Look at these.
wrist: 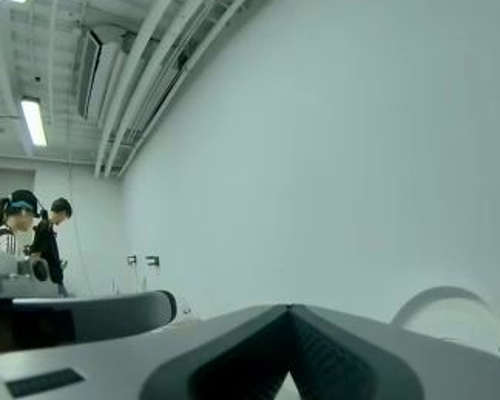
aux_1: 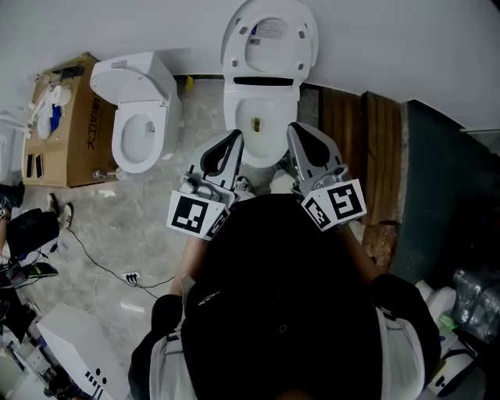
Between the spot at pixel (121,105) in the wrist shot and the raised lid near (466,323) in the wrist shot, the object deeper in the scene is the spot at pixel (121,105) in the wrist shot.
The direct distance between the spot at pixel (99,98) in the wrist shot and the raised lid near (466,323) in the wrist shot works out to 2.99 meters.
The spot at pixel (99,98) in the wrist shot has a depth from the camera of 2.11 meters.
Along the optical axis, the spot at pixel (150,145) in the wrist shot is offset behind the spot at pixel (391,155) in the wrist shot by 2.01 meters.
